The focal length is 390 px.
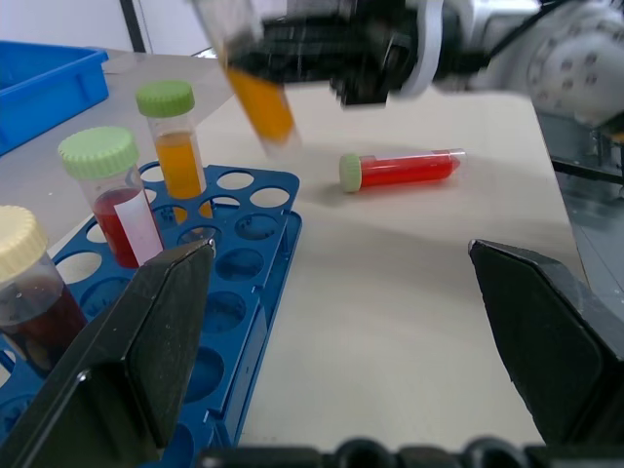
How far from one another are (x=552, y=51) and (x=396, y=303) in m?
0.185

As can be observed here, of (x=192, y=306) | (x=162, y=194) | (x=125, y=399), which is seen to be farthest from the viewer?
(x=162, y=194)

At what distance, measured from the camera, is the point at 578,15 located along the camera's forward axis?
0.221m

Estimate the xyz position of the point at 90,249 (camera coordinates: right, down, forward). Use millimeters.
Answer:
(-140, 9, 241)

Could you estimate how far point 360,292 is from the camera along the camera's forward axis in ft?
0.915

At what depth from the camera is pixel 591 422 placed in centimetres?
6.2

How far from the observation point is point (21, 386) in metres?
0.172

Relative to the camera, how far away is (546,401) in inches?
2.80

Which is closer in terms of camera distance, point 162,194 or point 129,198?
point 129,198

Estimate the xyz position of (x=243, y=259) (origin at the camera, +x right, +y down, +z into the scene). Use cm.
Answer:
(-4.4, 1.6, 24.5)

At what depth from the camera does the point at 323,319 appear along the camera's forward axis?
0.860 feet

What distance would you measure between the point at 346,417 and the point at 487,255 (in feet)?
0.500

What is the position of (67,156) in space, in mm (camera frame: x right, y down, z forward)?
(-116, -37, 180)

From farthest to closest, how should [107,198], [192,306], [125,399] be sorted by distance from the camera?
[107,198], [192,306], [125,399]

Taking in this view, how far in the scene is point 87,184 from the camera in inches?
7.45

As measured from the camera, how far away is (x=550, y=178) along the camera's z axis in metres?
0.394

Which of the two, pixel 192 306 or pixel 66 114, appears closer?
pixel 192 306

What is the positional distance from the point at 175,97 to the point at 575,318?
23.7 cm

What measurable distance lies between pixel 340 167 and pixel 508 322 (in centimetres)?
28.8

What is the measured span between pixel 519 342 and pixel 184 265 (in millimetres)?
72

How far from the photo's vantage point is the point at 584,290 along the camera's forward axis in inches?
2.74

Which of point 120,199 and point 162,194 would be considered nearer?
point 120,199

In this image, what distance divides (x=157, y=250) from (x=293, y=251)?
0.353 ft
